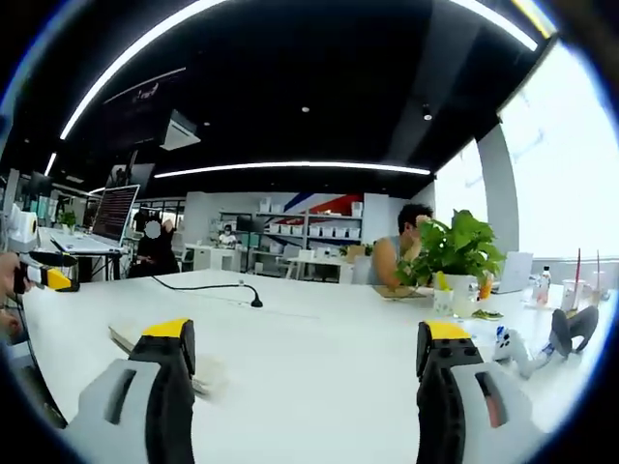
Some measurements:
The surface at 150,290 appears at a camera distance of 50.5 centimetres.
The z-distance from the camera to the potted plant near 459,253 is 54.2 centimetres.
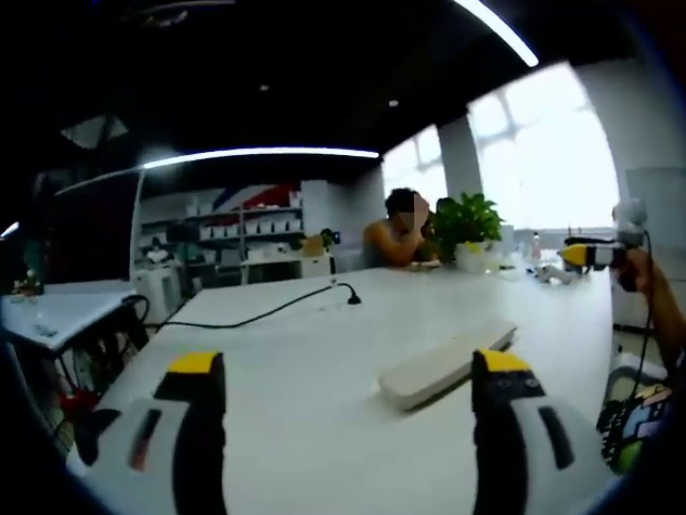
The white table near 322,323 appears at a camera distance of 48.2 centimetres.
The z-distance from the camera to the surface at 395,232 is 136.9 centimetres.
